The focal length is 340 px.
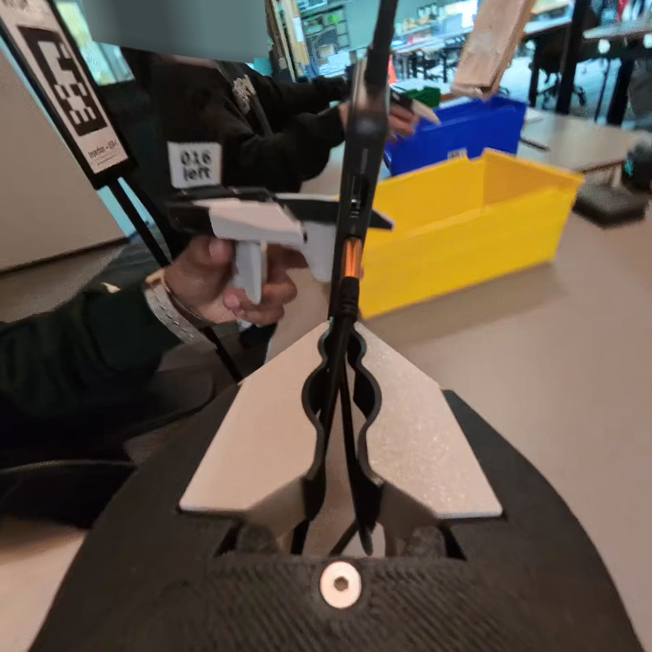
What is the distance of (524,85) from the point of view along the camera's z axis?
438.8 centimetres

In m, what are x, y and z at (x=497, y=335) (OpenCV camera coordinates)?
(0.190, 0.014, 0.359)

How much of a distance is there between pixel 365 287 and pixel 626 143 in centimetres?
68.9

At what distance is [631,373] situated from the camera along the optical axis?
0.280 m

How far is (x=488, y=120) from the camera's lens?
713 millimetres

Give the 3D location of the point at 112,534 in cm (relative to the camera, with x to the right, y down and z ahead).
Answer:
(-3.8, 3.7, 5.9)

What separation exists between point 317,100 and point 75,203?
3661mm

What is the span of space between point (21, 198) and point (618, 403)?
470.3cm

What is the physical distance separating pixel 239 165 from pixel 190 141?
1.964ft

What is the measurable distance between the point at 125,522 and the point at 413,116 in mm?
818

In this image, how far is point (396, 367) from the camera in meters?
0.101

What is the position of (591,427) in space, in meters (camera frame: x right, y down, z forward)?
(0.214, 0.083, 0.252)

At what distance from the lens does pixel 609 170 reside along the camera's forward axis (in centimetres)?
58.4

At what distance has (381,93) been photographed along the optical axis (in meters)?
0.104

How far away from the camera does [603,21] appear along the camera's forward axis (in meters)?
3.474

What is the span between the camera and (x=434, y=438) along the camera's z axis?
0.076m

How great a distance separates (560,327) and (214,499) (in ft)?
1.288

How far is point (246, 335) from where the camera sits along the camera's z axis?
1.710 m
